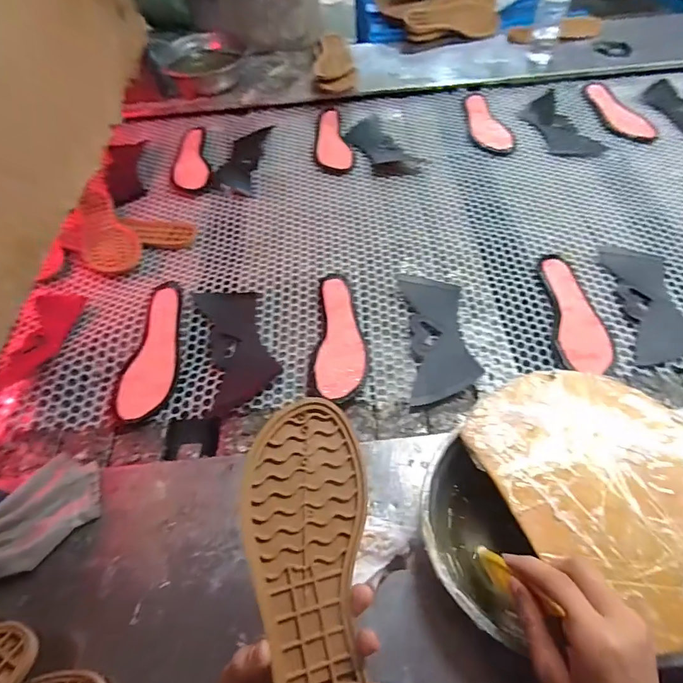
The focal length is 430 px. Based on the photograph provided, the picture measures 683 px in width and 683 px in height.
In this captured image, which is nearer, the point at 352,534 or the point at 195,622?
the point at 352,534

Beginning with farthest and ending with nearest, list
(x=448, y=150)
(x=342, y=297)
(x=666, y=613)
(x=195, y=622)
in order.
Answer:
(x=448, y=150)
(x=342, y=297)
(x=195, y=622)
(x=666, y=613)

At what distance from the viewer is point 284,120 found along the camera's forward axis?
977mm

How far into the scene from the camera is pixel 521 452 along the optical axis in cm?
37.8

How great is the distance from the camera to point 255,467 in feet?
0.972

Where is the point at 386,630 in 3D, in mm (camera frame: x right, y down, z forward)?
(41, 258, 354)

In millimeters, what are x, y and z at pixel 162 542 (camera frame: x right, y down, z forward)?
(-182, 207, 430)

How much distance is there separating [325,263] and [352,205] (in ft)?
0.512

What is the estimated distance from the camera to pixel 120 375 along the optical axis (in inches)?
23.26

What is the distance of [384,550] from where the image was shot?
1.238 feet

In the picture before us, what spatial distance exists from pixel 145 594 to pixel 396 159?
0.805 meters

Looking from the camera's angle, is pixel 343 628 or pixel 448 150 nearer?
pixel 343 628

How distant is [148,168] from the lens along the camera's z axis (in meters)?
0.911

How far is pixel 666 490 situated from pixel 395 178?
67.6 centimetres

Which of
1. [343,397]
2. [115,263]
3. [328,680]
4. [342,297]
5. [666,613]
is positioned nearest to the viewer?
[328,680]

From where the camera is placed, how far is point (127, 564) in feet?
1.381

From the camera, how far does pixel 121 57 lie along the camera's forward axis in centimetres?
83.7

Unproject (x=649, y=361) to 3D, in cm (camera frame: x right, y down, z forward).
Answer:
(40.2, 2.7, 52.7)

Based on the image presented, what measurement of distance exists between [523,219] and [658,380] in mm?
341

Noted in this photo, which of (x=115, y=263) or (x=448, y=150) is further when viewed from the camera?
(x=448, y=150)

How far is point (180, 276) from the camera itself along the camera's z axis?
0.707m

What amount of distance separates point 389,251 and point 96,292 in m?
0.467

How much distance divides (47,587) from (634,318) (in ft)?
2.515
